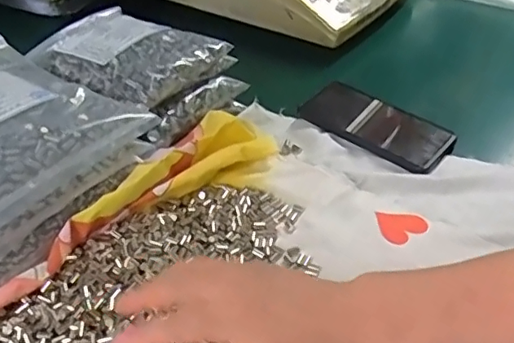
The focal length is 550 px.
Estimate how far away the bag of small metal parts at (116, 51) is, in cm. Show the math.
Edge pixels: (27, 57), (231, 46)
True size ≈ 21.0 cm
Size in pixels = √((231 - 27)² + (57 - 46)²) = 204 px
Depth = focal length · true size / size in pixels = 550 · 21.0 / 204 = 56.6 cm
